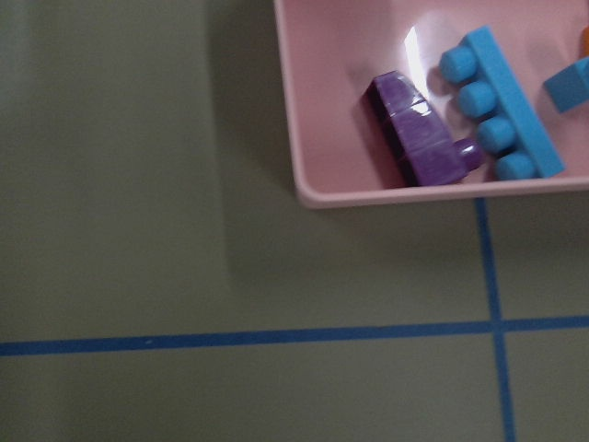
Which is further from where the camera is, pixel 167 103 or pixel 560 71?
pixel 560 71

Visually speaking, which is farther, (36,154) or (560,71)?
(560,71)

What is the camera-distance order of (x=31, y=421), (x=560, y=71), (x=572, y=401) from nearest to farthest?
(x=31, y=421)
(x=572, y=401)
(x=560, y=71)

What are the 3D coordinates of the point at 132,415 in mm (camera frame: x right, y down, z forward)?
(-121, 145, 320)

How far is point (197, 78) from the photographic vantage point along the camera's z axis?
34.9 centimetres

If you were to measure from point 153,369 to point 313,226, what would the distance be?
6.50 inches

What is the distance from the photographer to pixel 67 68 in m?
0.34

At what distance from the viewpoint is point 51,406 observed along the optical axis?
0.32 metres

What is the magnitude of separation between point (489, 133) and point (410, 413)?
23.0 centimetres

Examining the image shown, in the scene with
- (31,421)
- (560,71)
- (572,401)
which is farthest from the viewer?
(560,71)

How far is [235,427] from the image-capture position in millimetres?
324

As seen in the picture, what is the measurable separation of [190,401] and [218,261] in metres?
0.11

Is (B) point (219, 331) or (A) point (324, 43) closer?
(B) point (219, 331)

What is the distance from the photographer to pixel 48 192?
1.089 ft

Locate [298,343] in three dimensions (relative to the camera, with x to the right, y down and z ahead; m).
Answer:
(0.003, 0.095, 0.334)

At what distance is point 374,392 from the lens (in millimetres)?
333

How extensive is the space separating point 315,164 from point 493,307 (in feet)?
0.61

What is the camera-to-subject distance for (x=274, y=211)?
1.125 ft

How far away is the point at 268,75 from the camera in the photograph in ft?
1.16

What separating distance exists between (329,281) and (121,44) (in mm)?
256

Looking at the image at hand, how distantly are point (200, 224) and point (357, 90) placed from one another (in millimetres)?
170

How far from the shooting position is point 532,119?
336 mm

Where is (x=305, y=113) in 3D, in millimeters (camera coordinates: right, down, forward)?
(9, -89, 350)
